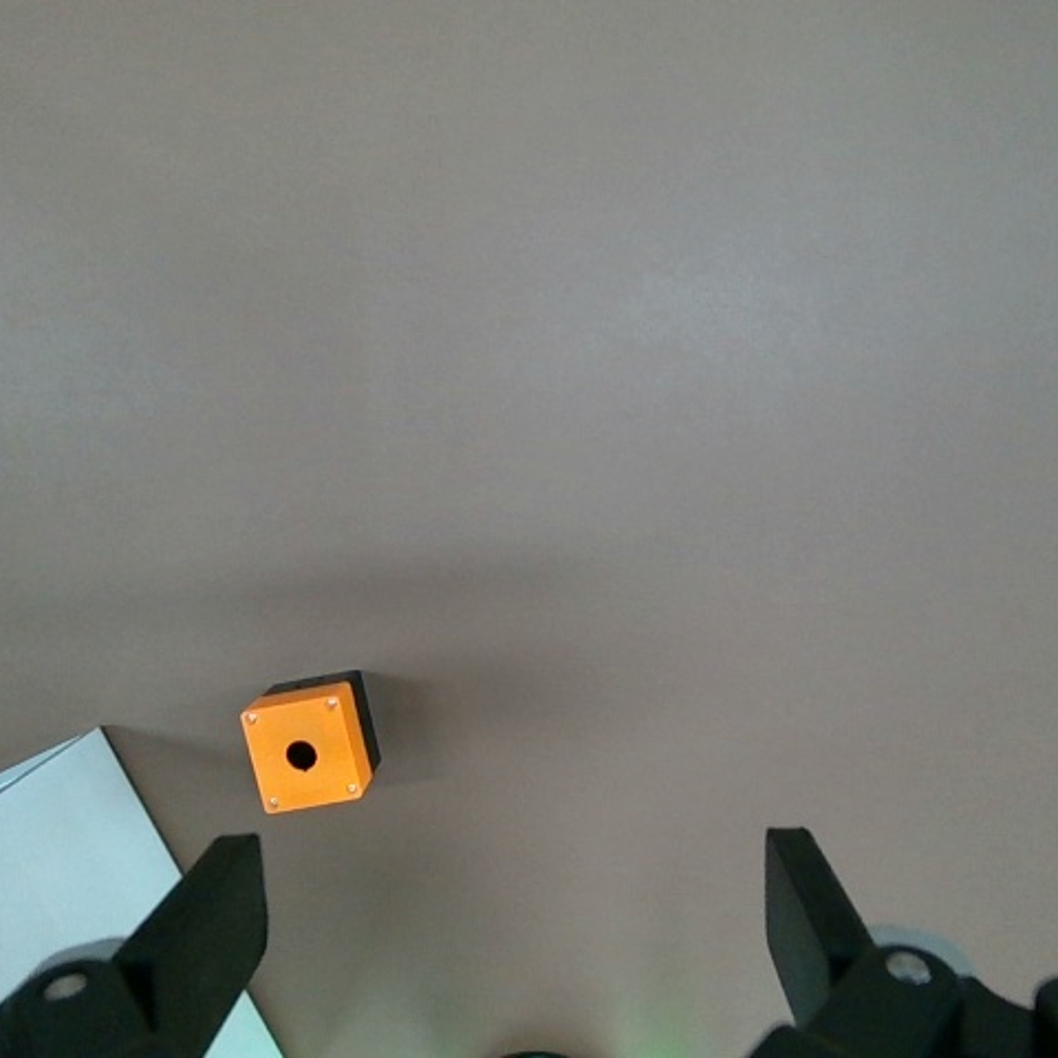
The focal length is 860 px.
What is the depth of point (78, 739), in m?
0.637
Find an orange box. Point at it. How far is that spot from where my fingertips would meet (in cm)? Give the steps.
Where the fingertips would meet: pixel (515, 843), depth ≈ 16.4 cm
Orange box: pixel (314, 750), depth ≈ 59.9 cm
Ahead = object depth - fingertip depth = 59.9 - 16.4 = 43.5 cm
Right of the fingertips ≈ -17.1 cm
Down from the fingertips ≈ 9.4 cm
Total distance = √(ahead² + right² + down²) = √(43.5² + (-17.1)² + 9.4²) = 47.7 cm
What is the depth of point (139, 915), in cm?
60.2
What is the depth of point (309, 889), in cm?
67.8
